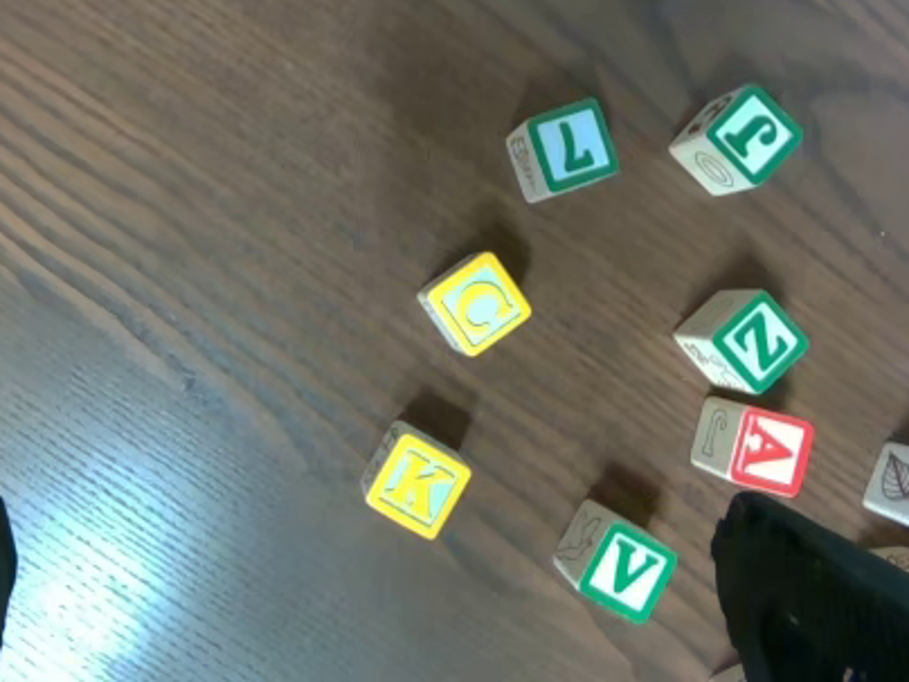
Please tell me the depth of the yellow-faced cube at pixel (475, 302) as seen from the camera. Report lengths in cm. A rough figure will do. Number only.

27

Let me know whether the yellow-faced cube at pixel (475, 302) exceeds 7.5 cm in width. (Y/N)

N

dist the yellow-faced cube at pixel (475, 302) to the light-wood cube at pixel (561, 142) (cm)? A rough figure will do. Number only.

7

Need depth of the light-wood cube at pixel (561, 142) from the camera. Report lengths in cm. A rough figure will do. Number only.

28

